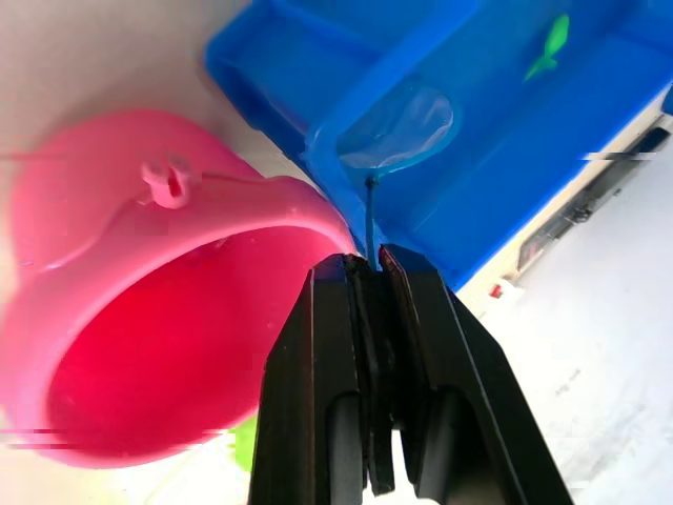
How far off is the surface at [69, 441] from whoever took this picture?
10.6 cm
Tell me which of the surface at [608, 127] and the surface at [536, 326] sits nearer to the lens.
The surface at [608, 127]
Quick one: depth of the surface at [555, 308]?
66.2 cm
